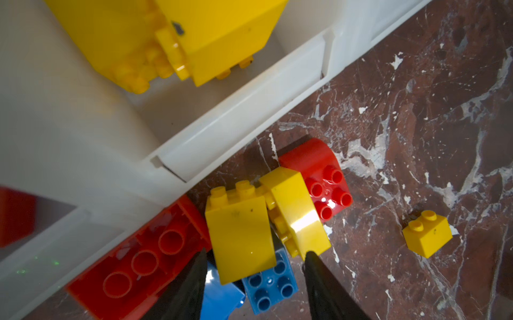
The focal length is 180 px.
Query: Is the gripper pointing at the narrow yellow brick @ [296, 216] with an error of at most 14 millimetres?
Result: No
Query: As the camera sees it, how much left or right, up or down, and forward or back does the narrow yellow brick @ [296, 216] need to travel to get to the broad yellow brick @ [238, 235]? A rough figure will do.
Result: 32 millimetres left / 8 millimetres down / 6 millimetres back
